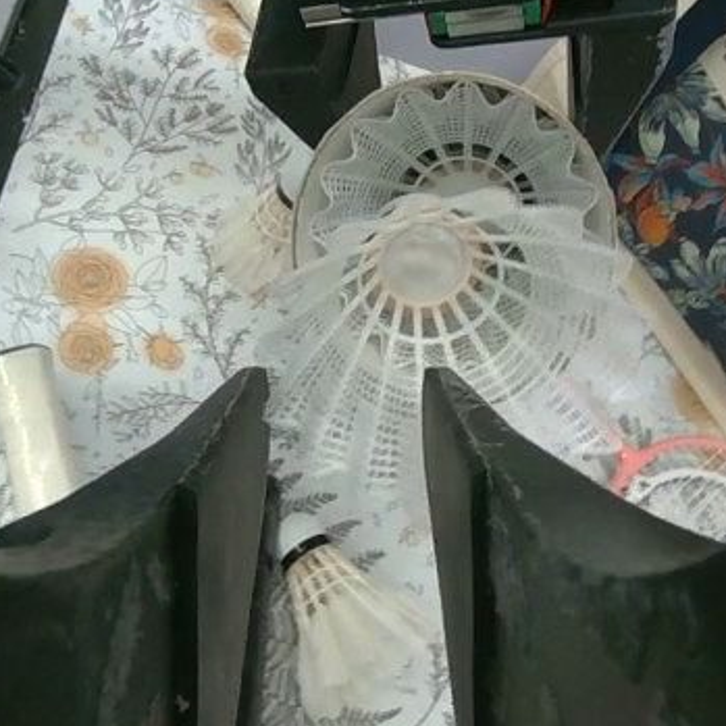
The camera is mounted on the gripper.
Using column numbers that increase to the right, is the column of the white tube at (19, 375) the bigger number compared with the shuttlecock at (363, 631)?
No
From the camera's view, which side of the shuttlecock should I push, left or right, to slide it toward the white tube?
Right
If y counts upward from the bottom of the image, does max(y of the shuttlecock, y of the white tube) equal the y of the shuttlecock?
No
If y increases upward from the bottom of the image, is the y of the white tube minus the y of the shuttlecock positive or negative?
Positive
